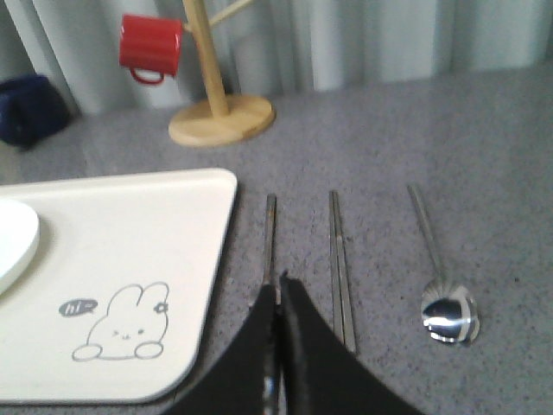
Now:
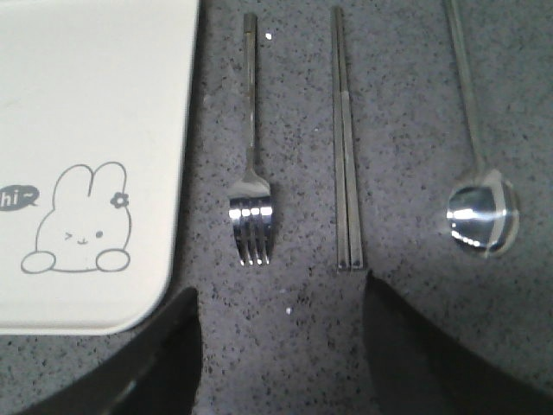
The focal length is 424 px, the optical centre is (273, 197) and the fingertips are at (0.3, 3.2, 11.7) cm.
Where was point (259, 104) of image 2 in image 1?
[275, 245]
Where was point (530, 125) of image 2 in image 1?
[481, 258]
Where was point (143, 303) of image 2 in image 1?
[170, 379]
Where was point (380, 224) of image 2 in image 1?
[369, 323]
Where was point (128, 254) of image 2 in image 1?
[162, 345]
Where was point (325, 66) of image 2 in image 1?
[324, 223]
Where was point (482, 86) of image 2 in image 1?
[441, 234]
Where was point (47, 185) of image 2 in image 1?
[105, 298]
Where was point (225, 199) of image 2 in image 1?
[244, 306]
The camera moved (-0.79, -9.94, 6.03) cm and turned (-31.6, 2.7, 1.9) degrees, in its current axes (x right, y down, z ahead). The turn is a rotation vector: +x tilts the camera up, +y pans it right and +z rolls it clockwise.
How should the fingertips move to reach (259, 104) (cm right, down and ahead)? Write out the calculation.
Match in image 1: (275, 245)
Lens distortion: small
Without the rotation = (275, 245) rotated by (31.6, -2.7, -1.9) degrees = (251, -2)
Disparity in y = -2 − 104 = -106 px
Pixels from centre = -2 − 197 = -199 px
Depth = (focal length × move down − pixels from centre × move ahead) / disparity = (424 × (-9.94) − (-199) × 6.03) / (-106) = (-4214.56 − (-1199.97)) / (-106) = -3014.59 / (-106) = 28.4 cm
Right of the camera = (x − centre x) × depth / focal length = (259 − 273) × 28.4 / 424 = -0.9 cm
Down from the camera = (y − centre y) × depth / focal length = (104 − 197) × 28.4 / 424 = -6.2 cm
From the fingertips = (right, down, depth) − fingertips = (-0.9, -6.2, 28.4) − (0.3, 3.2, 11.7) = (-1.2, -9.4, 16.7) cm
Would the fingertips close on that exact spot? no
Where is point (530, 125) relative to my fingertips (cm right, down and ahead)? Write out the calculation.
Match in image 1: (481, 258)
Lens distortion: small
Without the rotation = (481, 258) rotated by (31.6, -2.7, -1.9) degrees = (470, 7)
Disparity in y = 7 − 125 = -118 px
Pixels from centre = 7 − 197 = -190 px
Depth = (focal length × move down − pixels from centre × move ahead) / disparity = (424 × (-9.94) − (-190) × 6.03) / (-118) = (-4214.56 − (-1145.7)) / (-118) = -3068.86 / (-118) = 26.0 cm
Right of the camera ≈ 15.6 cm
Down from the camera ≈ -4.3 cm
From the fingertips = (right, down, depth) − fingertips = (15.6, -4.3, 26.0) − (0.3, 3.2, 11.7) = (15.3, -7.5, 14.3) cm
Would the fingertips close on that exact spot? no
